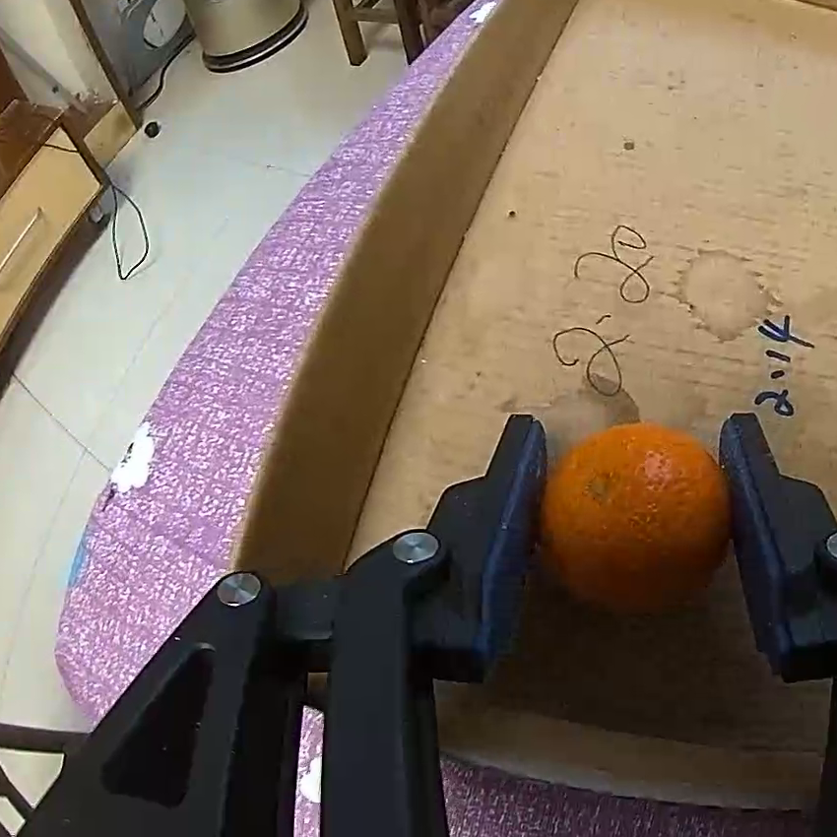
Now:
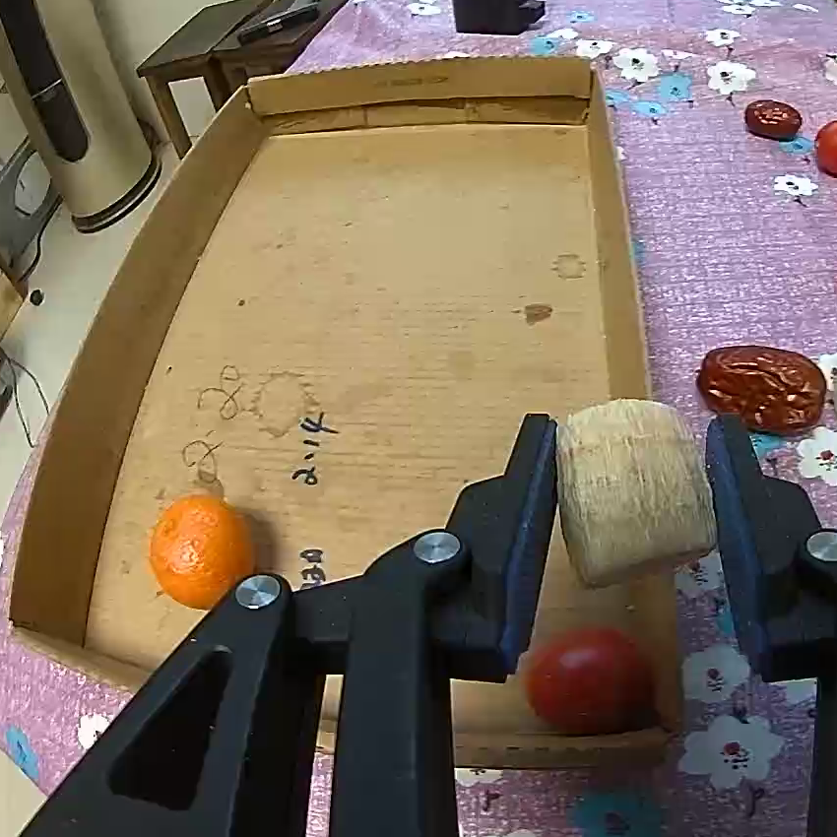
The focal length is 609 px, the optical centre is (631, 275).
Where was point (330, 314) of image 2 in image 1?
[767, 189]
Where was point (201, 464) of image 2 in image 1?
[590, 364]
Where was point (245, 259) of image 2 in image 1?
[616, 94]
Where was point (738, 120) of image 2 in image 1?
out of view
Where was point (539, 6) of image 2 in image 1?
out of view
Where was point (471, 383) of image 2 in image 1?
out of view
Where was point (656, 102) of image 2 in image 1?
out of view
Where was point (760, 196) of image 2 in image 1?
out of view
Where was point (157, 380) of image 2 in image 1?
[489, 229]
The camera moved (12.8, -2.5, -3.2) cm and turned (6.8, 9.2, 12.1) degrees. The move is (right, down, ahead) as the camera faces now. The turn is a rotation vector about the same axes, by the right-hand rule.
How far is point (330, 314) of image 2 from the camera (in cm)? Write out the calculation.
Same point in image 1: (767, 189)
Lens distortion: too large to triangulate
Depth ≈ 22.2 cm
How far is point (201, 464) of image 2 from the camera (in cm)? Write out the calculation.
Same point in image 1: (590, 364)
Lens distortion: too large to triangulate
Depth ≈ 17.0 cm
